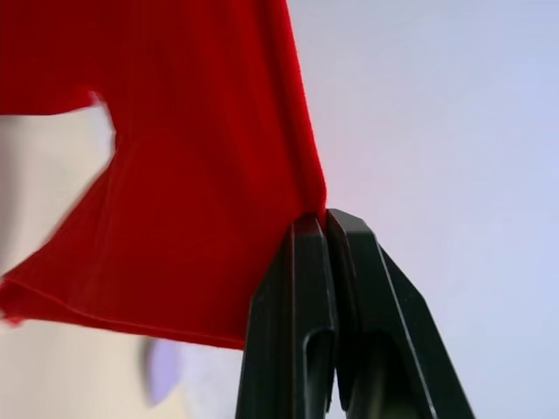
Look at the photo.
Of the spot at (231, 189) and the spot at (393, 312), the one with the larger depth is the spot at (231, 189).
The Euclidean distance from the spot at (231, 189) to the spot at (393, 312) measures sixty-one millimetres.
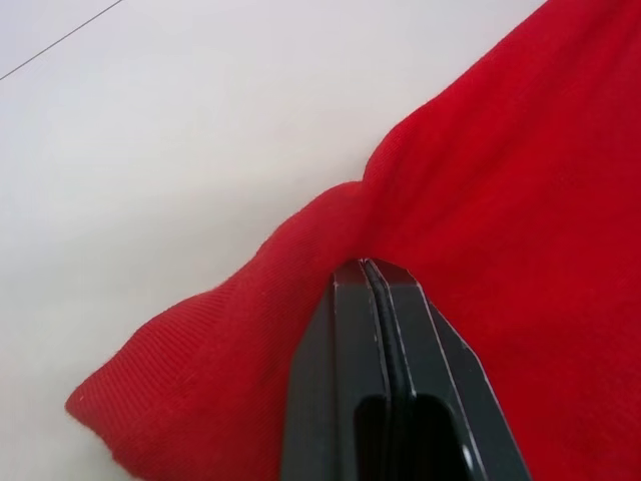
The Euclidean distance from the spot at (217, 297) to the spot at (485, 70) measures ninety-six millimetres.
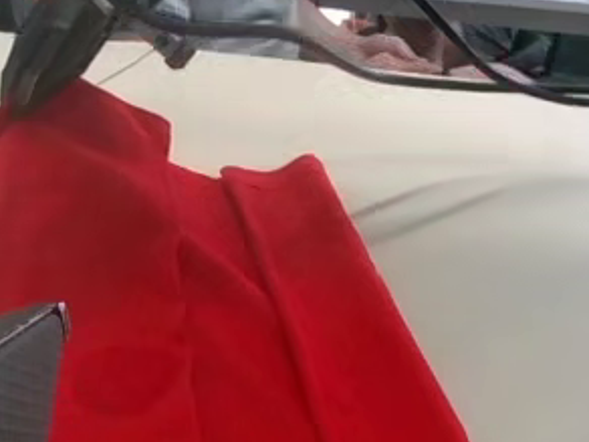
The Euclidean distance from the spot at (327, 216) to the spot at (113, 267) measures one hundred nine millimetres.
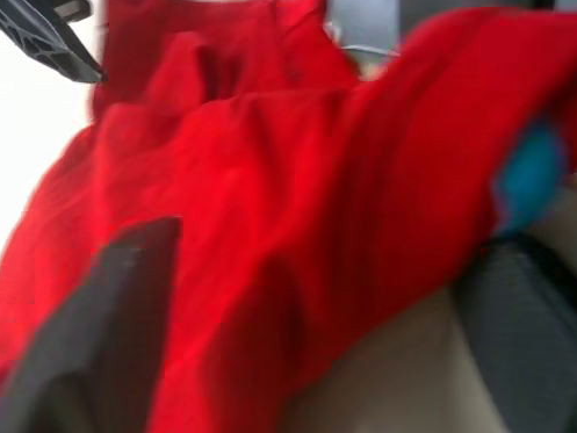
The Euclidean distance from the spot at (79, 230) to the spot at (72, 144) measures sixty-five millimetres.
